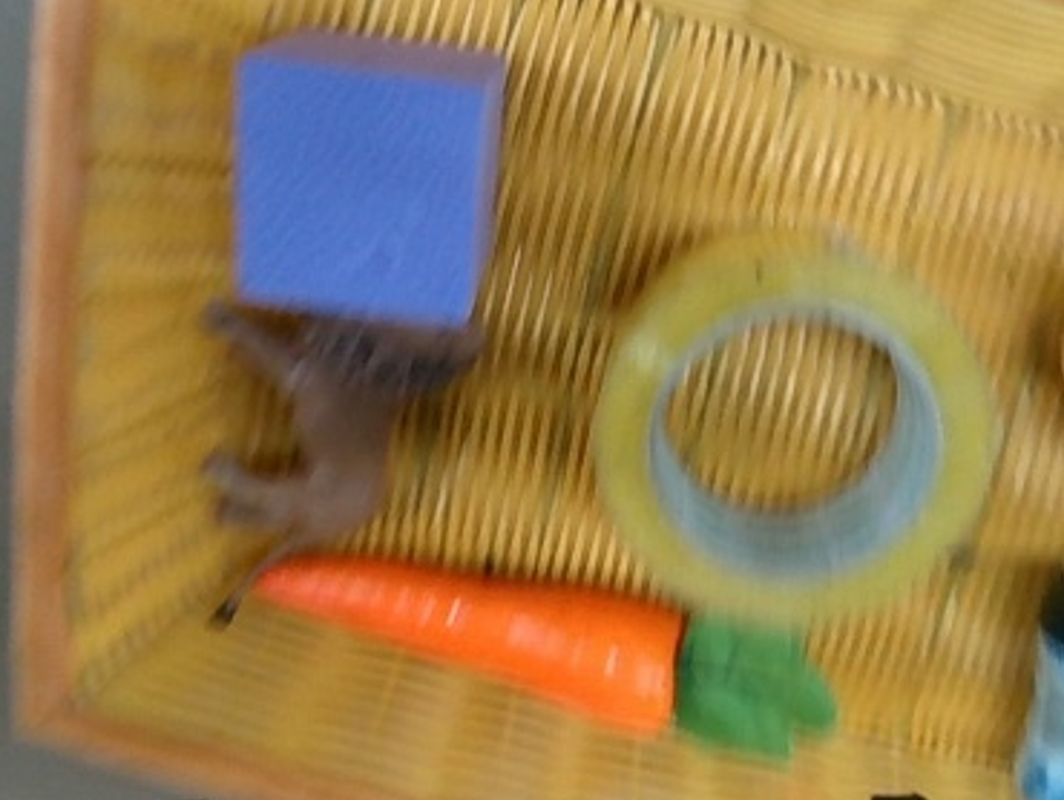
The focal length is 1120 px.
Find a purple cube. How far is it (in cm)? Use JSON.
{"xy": [366, 139], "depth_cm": 26.8}
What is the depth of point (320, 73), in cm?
26.3
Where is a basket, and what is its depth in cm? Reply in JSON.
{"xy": [749, 44], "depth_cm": 32.2}
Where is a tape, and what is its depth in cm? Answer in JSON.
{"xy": [832, 556], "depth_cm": 33.4}
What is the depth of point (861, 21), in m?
0.29
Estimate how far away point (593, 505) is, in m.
0.37
